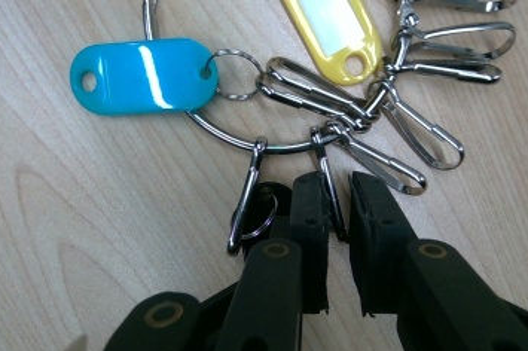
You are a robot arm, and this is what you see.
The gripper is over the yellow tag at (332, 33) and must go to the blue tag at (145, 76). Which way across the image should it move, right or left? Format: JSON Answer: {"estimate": "left"}
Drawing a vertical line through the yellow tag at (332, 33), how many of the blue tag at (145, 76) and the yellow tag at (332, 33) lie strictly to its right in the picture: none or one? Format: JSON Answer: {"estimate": "none"}
